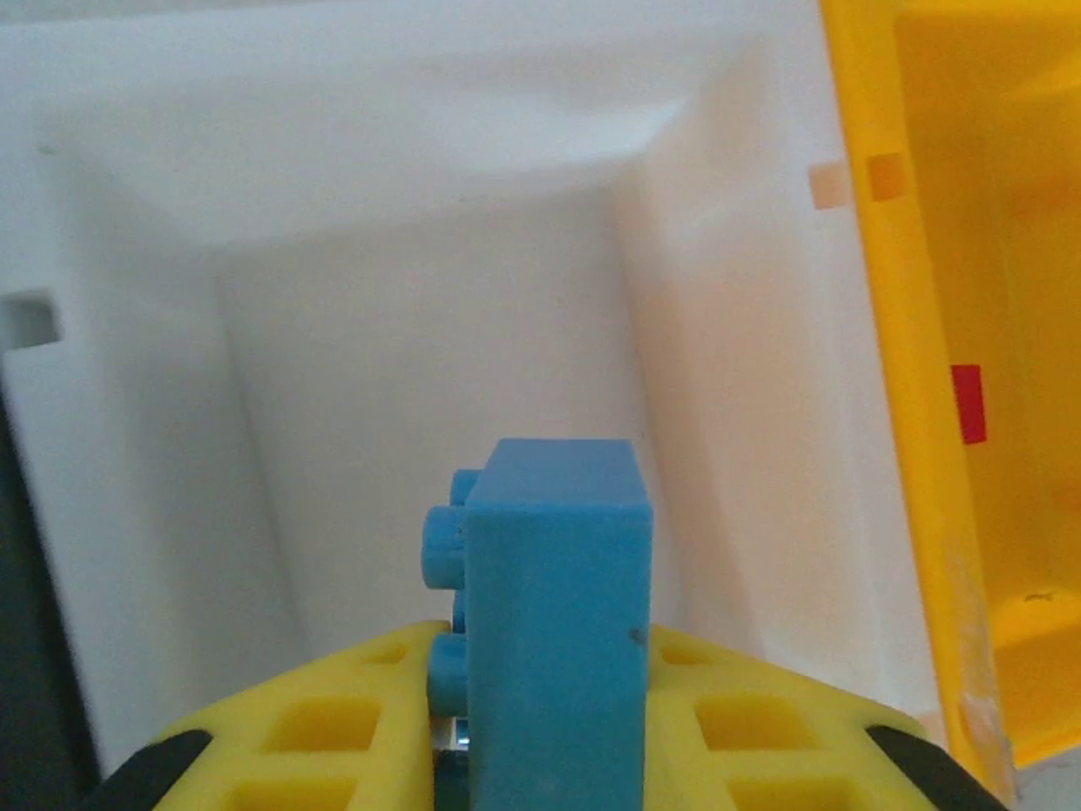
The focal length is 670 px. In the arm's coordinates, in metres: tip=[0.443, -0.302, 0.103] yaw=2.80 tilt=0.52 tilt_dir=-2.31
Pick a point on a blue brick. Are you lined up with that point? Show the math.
Blue brick: pixel (558, 592)
Going straight down, the gripper lands at: (536, 658)
Gap right in the picture ~ -0.003 m
Gap up in the picture ~ 0.016 m
Picture right, in the arm's axes = (cos(yaw), sin(yaw)) = (cos(2.80), sin(2.80)) = (-0.942, 0.335)
Picture up, in the arm's axes = (-sin(yaw), cos(yaw)) = (-0.335, -0.942)
Move = gap right * picture right + gap up * picture up = -0.003 * (-0.942, 0.335) + 0.016 * (-0.335, -0.942) = (-0.003, -0.016) m
New position = tip + move = (0.443, -0.302) + (-0.003, -0.016) = (0.440, -0.318) m
Length of the move = sqrt((-0.003)**2 + (-0.016)**2) = 0.016 m
Lined up (within 0.02 m)? 0.016 < 0.02, so yes
